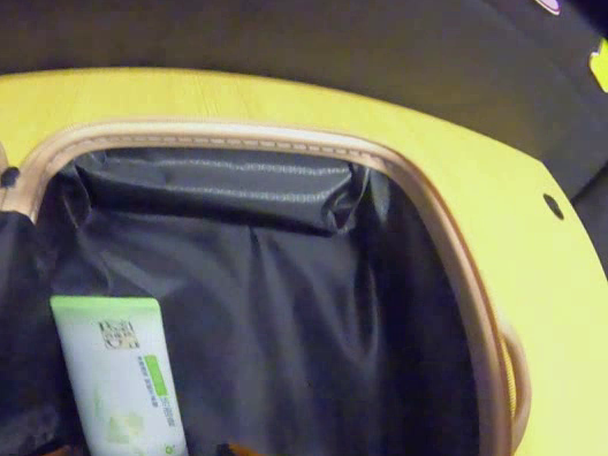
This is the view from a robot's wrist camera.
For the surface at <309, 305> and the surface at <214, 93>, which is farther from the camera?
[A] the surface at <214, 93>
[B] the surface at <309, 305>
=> A
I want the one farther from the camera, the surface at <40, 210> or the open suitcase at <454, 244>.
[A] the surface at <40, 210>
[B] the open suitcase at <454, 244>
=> B
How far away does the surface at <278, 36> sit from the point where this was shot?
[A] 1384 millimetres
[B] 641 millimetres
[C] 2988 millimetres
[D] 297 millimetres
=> D
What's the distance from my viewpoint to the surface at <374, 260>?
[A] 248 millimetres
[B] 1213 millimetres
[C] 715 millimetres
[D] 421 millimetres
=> A
